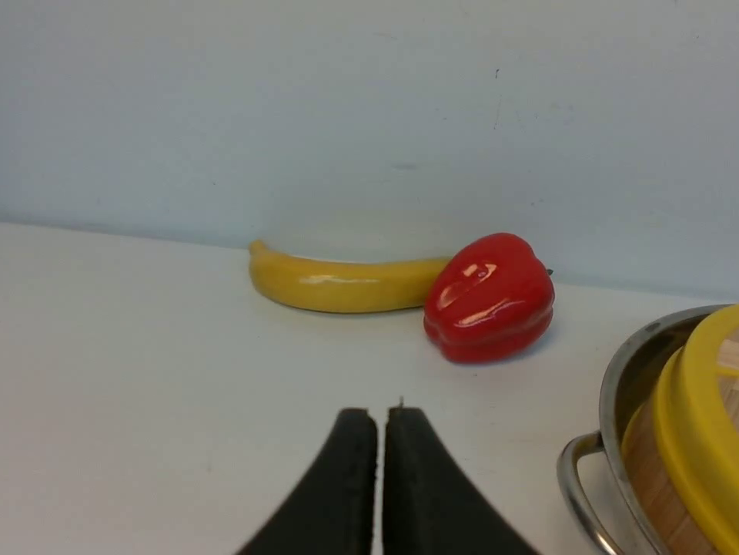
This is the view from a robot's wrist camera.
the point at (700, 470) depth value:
304 millimetres
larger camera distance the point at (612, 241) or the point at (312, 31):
The point at (612, 241)
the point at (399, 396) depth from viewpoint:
446 millimetres
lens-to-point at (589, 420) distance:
448 millimetres
